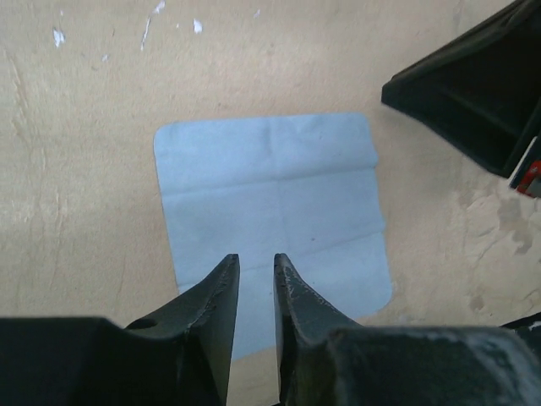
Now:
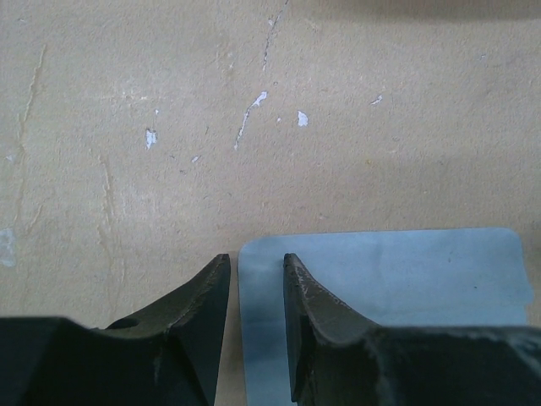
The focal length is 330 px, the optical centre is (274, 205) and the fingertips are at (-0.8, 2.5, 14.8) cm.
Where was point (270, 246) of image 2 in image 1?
[180, 132]
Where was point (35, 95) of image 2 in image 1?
out of view
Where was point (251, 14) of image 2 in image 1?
out of view
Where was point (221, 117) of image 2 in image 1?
[126, 21]
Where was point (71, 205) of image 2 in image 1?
out of view
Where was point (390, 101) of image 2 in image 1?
[267, 14]
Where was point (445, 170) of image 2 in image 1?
[312, 70]
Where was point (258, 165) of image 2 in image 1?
[163, 64]
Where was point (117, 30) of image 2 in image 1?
out of view
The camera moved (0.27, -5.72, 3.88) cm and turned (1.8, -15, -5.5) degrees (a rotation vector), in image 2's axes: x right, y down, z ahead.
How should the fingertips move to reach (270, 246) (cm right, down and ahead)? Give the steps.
In image 1: (180, 132)
Lens distortion: small
Without the rotation = (180, 132) rotated by (-1.8, 15, 5.5) degrees = (276, 141)
Shift in y = 141 − 246 = -105 px
Pixels from centre = 141 − 205 = -64 px
Depth = (focal length × move down − pixels from centre × move ahead) ÷ shift = (330 × (-5.72) − (-64) × 3.88) ÷ (-105) = (-1887.6 − (-248.32)) ÷ (-105) = -1639.28 ÷ (-105) = 15.6 cm
Right of the camera = (x − centre x) × depth ÷ focal length = (270 − 274) × 15.6 ÷ 330 = -0.2 cm
Down from the camera = (y − centre y) × depth ÷ focal length = (246 − 205) × 15.6 ÷ 330 = 1.9 cm
Offset = (right, down, depth) − fingertips = (-0.2, 1.9, 15.6) − (-0.8, 2.5, 14.8) = (0.6, -0.6, 0.8) cm
Would closing now pinch that exact spot? maybe
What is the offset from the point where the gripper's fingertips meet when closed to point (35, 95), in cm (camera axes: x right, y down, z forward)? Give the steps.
In image 1: out of view, so can't triangulate
Estimated depth ≈ 15.1 cm
Right of the camera ≈ -11.1 cm
Down from the camera ≈ -5.1 cm
Offset = (right, down, depth) − fingertips = (-11.1, -5.1, 15.1) − (-0.8, 2.5, 14.8) = (-10.3, -7.6, 0.3) cm
Would closing now pinch that exact spot? no
